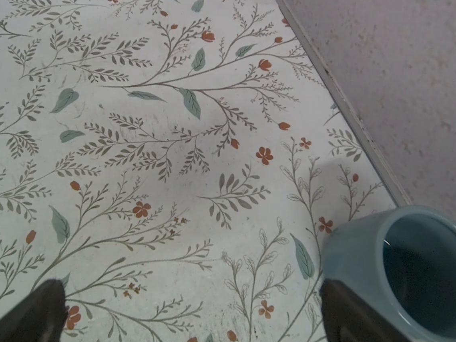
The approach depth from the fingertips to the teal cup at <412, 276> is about 9.0 centimeters.
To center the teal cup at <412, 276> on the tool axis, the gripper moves 17.8 centimeters right and 10.0 centimeters down.
